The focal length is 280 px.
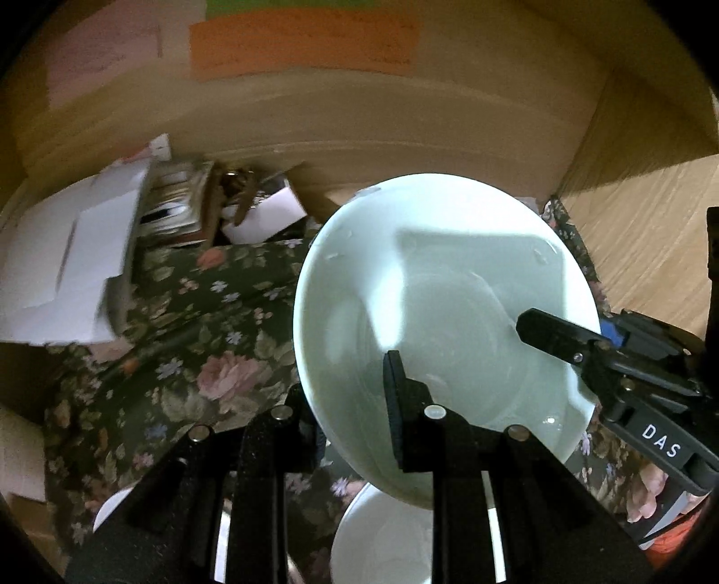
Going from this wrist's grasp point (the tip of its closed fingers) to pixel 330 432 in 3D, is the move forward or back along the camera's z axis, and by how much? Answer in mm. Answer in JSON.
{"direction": "back", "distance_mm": 56}

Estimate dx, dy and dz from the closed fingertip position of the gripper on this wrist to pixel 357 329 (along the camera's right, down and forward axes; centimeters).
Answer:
(-0.1, -1.7, -1.0)

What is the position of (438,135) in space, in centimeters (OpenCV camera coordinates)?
(9.2, -18.0, 27.9)

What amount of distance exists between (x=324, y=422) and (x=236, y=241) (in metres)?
0.200

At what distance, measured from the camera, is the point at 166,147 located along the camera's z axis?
0.647ft

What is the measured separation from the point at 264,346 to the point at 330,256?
16.8cm

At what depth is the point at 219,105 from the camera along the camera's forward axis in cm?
19.2

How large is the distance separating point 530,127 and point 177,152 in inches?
17.18

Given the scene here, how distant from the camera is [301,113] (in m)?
0.226

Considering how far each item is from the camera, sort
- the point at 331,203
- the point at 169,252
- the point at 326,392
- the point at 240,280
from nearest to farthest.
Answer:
the point at 326,392
the point at 169,252
the point at 240,280
the point at 331,203

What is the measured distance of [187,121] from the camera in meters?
0.190

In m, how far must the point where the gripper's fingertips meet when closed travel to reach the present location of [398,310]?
0.032

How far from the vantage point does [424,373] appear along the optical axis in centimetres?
12.7

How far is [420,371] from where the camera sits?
0.128m

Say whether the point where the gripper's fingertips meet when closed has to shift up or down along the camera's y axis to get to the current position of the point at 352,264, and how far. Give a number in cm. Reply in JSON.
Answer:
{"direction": "up", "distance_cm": 4.5}

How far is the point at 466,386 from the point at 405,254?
74mm

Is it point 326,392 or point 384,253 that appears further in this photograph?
point 384,253

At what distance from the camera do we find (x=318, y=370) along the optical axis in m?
0.087

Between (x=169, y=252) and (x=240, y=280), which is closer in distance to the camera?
(x=169, y=252)

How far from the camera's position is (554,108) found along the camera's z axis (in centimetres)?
25.2

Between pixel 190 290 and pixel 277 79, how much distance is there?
0.201 meters

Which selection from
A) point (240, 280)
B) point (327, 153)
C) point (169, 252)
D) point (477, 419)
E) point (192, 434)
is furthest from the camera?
point (327, 153)

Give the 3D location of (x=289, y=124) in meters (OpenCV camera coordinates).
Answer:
(-0.070, -0.163, 0.231)

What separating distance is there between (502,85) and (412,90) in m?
0.120

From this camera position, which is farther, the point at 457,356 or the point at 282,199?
the point at 282,199

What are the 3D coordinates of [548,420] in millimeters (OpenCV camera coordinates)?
(97, 67, 105)

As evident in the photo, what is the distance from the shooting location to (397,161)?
0.296 meters
